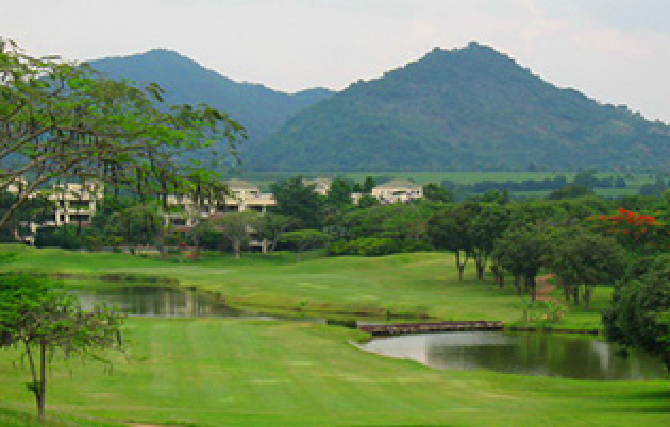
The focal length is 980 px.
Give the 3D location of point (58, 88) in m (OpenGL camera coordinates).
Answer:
(-6.03, 2.74, -21.73)

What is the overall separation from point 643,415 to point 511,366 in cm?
2284

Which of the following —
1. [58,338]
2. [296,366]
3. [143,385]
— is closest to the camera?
[58,338]

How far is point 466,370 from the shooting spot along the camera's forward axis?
184ft

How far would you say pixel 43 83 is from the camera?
21522 millimetres

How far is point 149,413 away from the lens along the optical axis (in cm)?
3567

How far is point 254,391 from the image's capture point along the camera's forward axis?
44026mm

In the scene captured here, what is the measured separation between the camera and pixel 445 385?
46872 millimetres

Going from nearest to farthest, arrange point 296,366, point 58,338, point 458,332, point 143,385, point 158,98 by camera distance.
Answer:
point 158,98, point 58,338, point 143,385, point 296,366, point 458,332

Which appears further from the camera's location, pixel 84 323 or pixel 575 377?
pixel 575 377

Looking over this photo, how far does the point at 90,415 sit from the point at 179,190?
15.6 m

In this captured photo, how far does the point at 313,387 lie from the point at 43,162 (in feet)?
84.9

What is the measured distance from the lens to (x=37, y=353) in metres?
52.5

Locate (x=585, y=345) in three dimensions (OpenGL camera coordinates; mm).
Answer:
(17824, -9367, -68570)

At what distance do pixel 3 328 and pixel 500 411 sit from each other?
64.3 ft

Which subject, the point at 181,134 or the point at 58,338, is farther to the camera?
the point at 58,338

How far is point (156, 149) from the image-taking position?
70.3 feet

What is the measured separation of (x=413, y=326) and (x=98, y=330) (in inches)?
1960

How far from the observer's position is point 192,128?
22.0m

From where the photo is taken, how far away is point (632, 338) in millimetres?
45515

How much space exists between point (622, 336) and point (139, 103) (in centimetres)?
3197

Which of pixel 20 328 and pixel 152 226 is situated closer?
pixel 152 226

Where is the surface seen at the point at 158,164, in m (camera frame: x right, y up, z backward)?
(-3.77, 1.04, -21.16)
